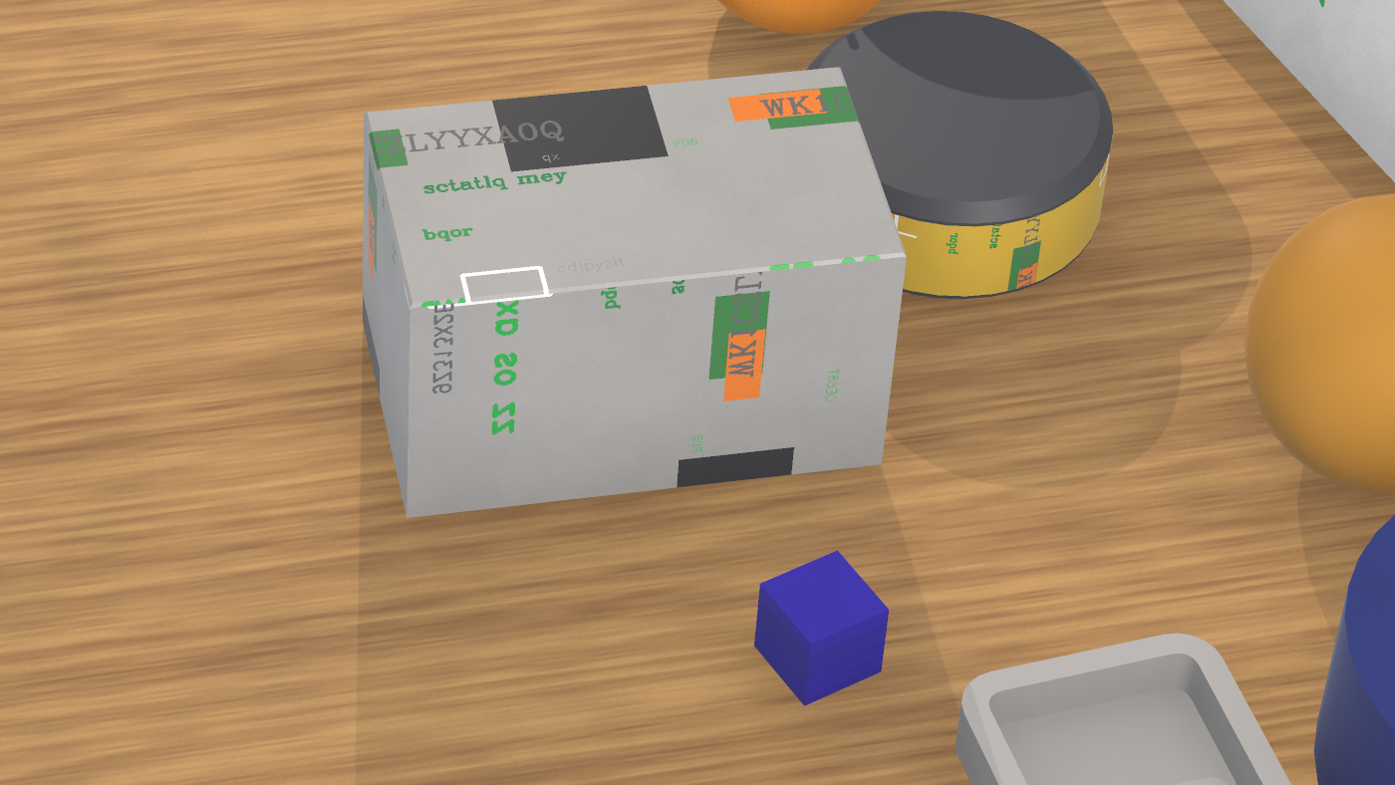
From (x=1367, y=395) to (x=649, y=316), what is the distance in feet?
0.584

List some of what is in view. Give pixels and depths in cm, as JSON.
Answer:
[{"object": "can", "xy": [977, 147], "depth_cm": 119.8}]

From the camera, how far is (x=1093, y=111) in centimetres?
121.1

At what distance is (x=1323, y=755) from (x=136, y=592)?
0.292 metres

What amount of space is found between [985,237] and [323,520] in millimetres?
190

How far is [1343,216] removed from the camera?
114.0 cm

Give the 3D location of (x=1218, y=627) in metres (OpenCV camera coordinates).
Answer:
(0.129, 0.058, 1.129)

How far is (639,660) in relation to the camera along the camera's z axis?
43.70 inches

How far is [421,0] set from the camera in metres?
1.282

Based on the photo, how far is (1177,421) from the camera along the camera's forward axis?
117.9 centimetres

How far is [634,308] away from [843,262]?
5.2 cm

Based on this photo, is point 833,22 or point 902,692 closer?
point 902,692

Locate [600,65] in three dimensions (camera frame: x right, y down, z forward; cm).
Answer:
(-2.7, -9.1, 126.7)

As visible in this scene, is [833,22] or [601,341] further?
[833,22]

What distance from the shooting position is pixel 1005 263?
119.6 cm

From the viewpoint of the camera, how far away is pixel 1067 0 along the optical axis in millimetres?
1298

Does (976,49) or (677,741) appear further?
(976,49)

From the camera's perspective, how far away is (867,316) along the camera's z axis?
112.2cm
